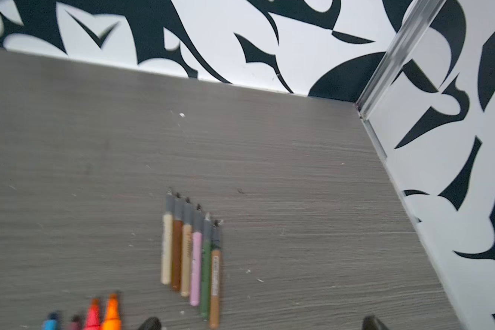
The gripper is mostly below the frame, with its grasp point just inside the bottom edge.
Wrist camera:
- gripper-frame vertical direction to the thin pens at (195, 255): down
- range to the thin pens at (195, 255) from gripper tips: 23.0 centimeters
